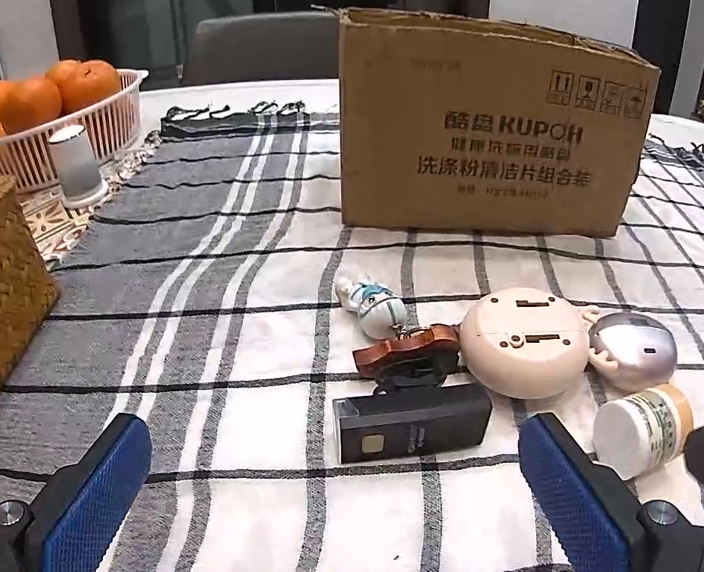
Q: how far away is point (22, 225) from the camera in this shot
Tell me briefly.
A: Around 24 centimetres.
Q: I'm trying to figure out how much farther back point (456, 57) is than point (445, 399). Any idea? Tell me briefly.
A: Point (456, 57) is 6 centimetres farther back.
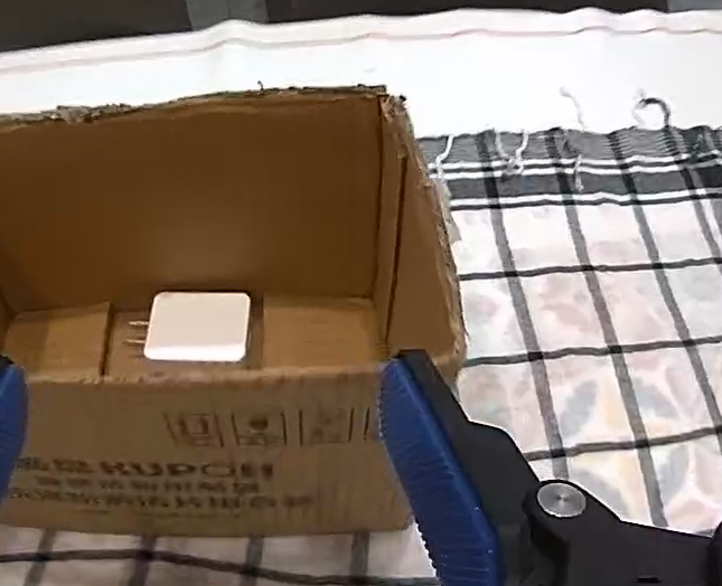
Q: how far away is point (81, 98) from the camera in this shot
Tell me briefly.
A: Around 53 centimetres.
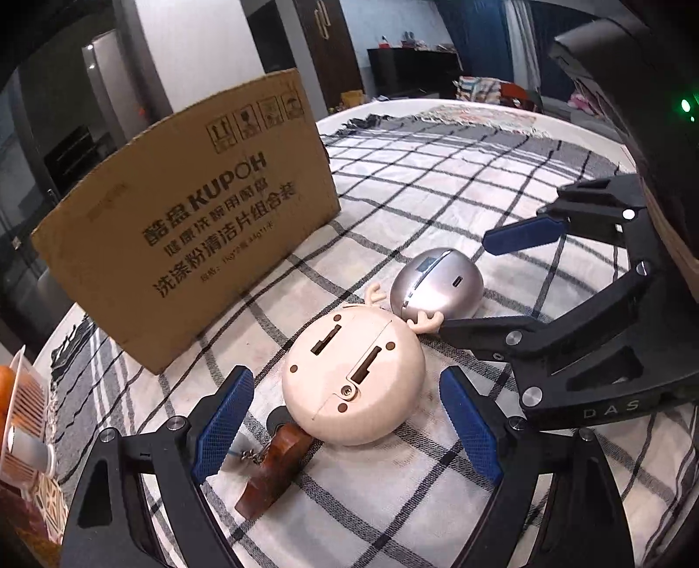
Q: how far away is point (445, 414) from the camera in this shot
Tell me briefly.
A: Around 12 centimetres.
